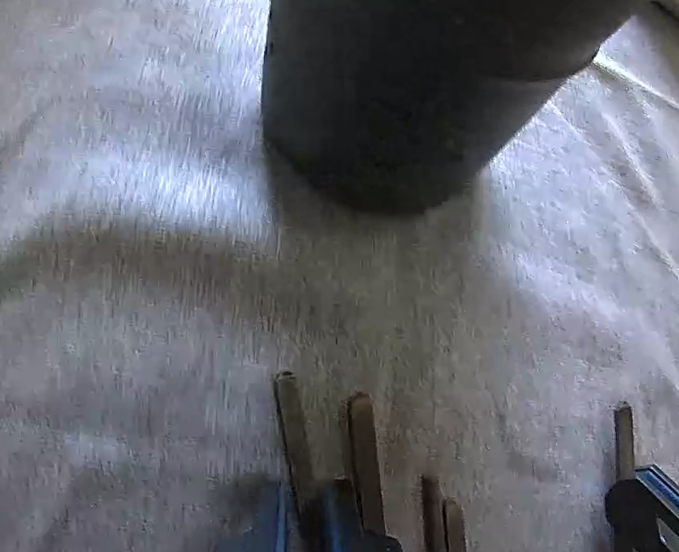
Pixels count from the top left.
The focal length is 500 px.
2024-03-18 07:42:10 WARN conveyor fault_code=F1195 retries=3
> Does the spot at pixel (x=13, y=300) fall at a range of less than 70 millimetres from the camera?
nope
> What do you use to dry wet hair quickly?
A hairdryer
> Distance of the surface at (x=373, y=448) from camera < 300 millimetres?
yep
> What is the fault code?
F1195
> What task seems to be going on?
Reaching towards a dark, rounded object
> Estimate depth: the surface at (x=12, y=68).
The photo places the surface at (x=12, y=68) at a depth of 138 millimetres.
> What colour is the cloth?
The cloth is a greyish white.
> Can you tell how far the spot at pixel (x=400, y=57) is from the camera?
From the viewpoint of this photo, the spot at pixel (x=400, y=57) is 89 millimetres away.
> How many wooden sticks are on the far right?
One
